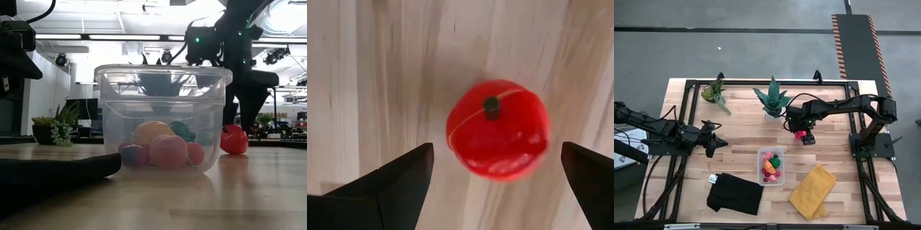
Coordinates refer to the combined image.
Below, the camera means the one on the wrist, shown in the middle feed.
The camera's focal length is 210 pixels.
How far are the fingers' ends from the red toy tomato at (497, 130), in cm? About 1.7 cm.
